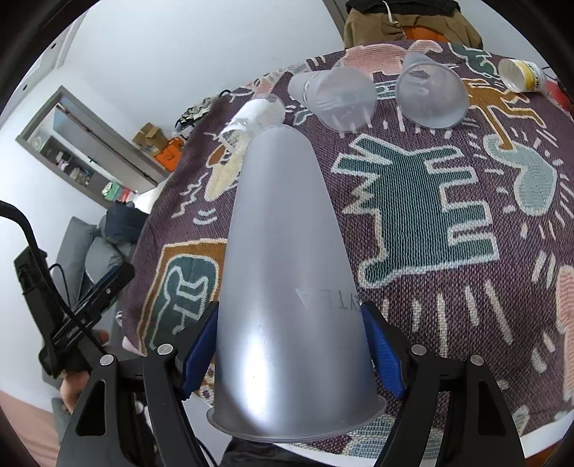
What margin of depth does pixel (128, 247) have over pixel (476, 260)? About 1103 mm
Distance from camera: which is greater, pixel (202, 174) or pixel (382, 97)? Pixel (202, 174)
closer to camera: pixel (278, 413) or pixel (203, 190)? Pixel (278, 413)
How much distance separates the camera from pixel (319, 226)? About 115 mm
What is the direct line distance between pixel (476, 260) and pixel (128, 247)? About 1675 mm
